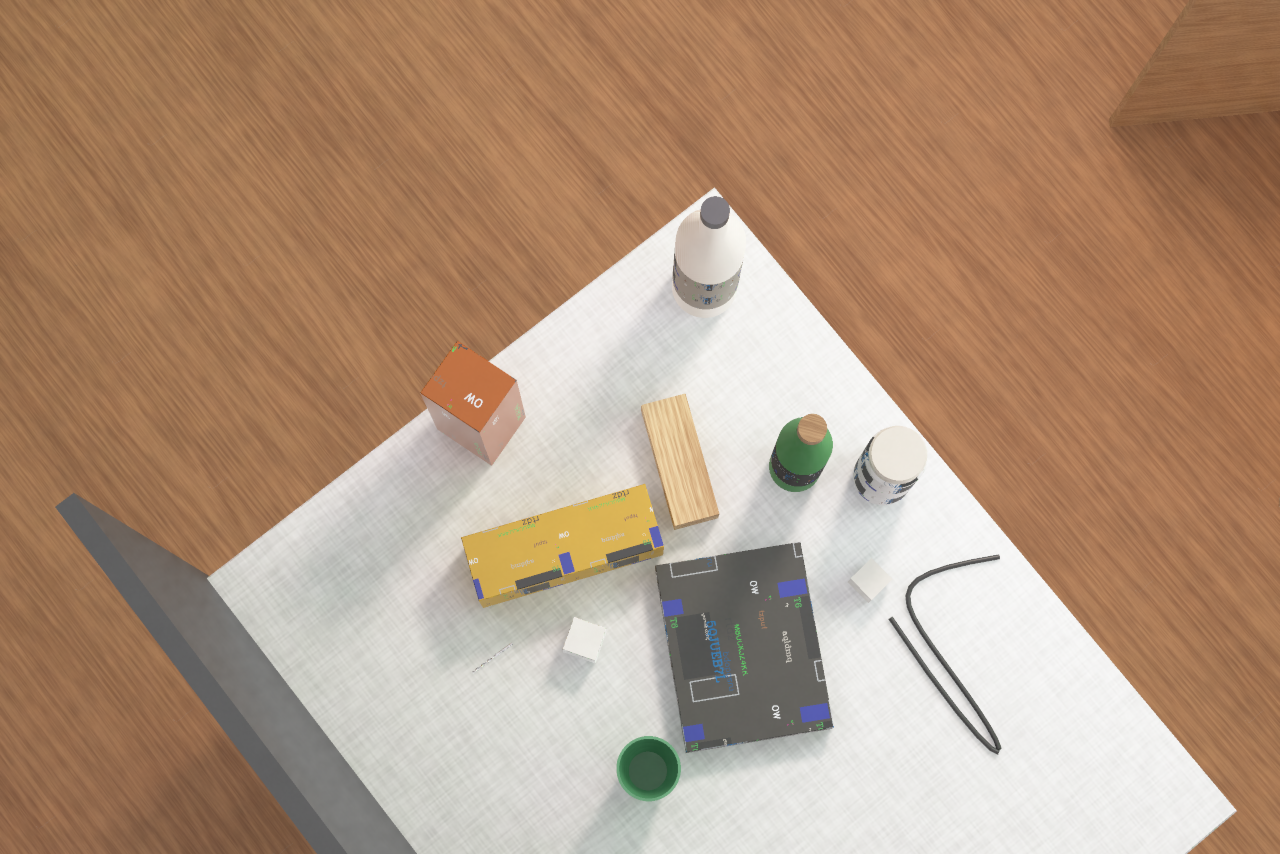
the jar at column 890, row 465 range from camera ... 7 ft
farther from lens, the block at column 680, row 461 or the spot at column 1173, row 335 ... The spot at column 1173, row 335
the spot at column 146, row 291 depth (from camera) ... 11 ft
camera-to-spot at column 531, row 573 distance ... 8 ft
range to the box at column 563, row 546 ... 8 ft
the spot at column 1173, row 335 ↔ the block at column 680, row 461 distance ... 4 ft
